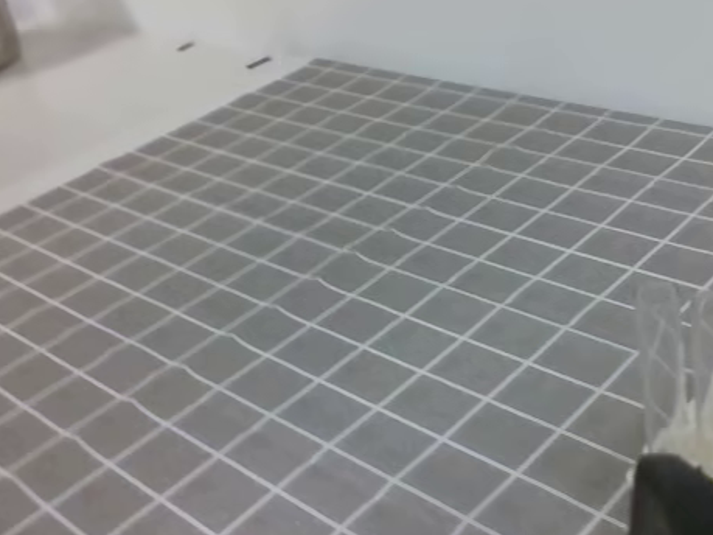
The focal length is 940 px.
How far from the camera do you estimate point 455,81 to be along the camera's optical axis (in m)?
0.933

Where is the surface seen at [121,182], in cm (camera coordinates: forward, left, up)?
(84.7, 20.6, 7.4)

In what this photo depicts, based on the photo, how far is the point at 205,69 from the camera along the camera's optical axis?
109.8cm

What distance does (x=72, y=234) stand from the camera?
0.771 m

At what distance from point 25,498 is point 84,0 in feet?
3.291

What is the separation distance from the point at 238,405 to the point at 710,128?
17.78 inches

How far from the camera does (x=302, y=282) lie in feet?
2.131

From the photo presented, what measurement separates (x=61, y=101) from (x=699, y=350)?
0.794 metres

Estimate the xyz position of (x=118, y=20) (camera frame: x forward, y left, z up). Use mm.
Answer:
(1314, 318, 329)

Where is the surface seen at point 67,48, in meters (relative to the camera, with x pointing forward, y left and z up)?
(1.257, 0.370, 0.279)

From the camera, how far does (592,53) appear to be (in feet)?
2.662

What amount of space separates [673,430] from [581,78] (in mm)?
449

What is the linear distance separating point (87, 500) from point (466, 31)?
58.2 centimetres

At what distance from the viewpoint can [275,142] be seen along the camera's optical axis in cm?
87.2

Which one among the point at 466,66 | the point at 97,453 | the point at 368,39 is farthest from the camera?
the point at 368,39

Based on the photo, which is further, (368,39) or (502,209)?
(368,39)

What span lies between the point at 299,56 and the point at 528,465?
28.24 inches

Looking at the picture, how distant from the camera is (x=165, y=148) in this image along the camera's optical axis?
90.3cm

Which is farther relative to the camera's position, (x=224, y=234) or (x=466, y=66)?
(x=466, y=66)

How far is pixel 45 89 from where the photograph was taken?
1122 mm

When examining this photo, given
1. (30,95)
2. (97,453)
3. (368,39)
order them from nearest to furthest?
(97,453), (368,39), (30,95)

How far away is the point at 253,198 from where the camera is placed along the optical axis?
2.553ft

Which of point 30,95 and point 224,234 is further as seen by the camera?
point 30,95
